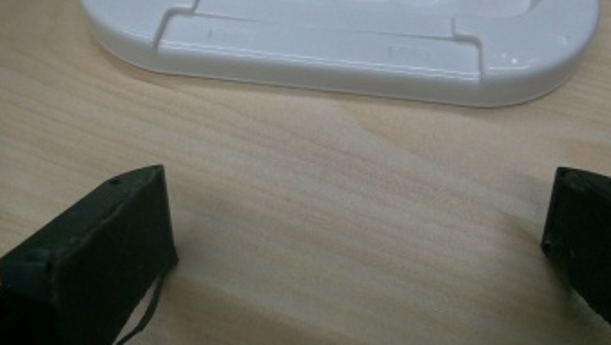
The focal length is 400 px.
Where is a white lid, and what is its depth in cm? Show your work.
Position in the image: (434, 19)
Edge pixels: (89, 20), (595, 20)
Size in the image = 595 - 89 = 506 px
Real size ≈ 15.1 cm
Distance = focal length * real size / size in the image = 400 * 15.1 / 506 = 11.9 cm
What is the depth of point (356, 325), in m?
0.090
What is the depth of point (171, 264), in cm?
9.3
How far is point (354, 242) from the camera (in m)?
0.098
